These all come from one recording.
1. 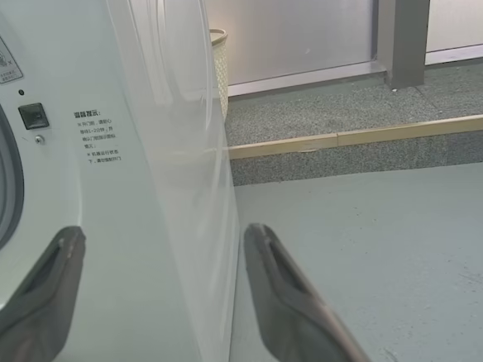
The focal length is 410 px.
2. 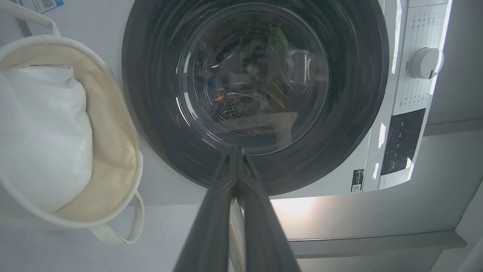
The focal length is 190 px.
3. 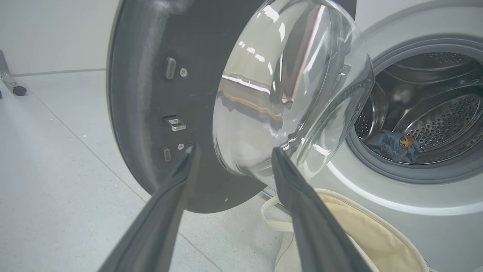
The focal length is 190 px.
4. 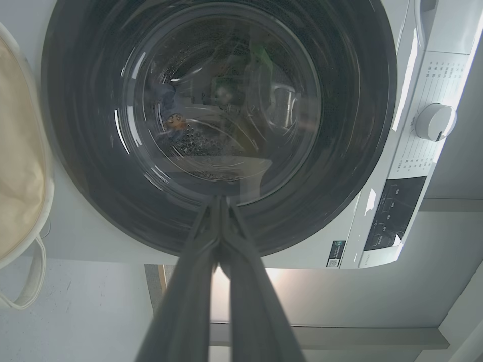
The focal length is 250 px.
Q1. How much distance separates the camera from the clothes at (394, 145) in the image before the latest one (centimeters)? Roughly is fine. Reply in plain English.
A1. About 53 cm.

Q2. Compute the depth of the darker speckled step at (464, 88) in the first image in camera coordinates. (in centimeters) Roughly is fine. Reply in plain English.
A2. Roughly 116 cm.

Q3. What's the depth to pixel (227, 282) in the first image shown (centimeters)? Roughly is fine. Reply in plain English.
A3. Maybe 68 cm.

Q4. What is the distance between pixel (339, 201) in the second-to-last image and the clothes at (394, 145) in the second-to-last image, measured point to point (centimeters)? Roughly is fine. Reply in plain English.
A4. It comes to 23 cm.

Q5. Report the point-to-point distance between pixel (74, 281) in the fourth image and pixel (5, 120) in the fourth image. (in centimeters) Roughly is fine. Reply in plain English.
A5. ~65 cm

